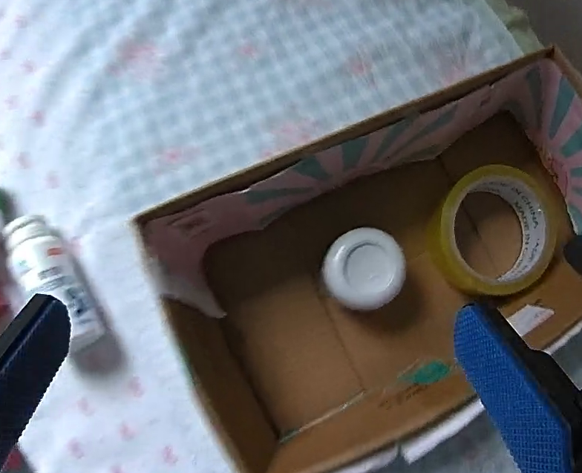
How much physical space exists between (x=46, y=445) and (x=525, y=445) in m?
0.364

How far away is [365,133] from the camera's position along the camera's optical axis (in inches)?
10.45

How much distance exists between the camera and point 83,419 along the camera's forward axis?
1.044ft

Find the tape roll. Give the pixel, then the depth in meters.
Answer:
[499, 231], 0.346 meters

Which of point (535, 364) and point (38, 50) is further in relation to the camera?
point (38, 50)

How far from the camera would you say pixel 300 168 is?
0.893 ft

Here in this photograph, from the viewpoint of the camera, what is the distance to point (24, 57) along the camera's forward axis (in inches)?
14.29

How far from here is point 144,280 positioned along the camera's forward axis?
33.9 cm

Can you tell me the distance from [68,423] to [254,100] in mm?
309

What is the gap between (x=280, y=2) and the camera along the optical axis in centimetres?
38.0

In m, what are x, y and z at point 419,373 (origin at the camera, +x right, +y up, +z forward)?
(0.085, -0.093, 0.289)

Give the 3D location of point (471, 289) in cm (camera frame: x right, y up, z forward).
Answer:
(13.1, -4.2, 31.4)

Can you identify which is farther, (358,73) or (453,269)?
(358,73)

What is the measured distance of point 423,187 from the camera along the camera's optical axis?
13.81 inches

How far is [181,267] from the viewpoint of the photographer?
288 mm

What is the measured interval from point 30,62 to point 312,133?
27.8 cm

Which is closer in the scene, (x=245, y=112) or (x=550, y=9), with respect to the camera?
(x=245, y=112)

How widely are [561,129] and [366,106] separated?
164 mm
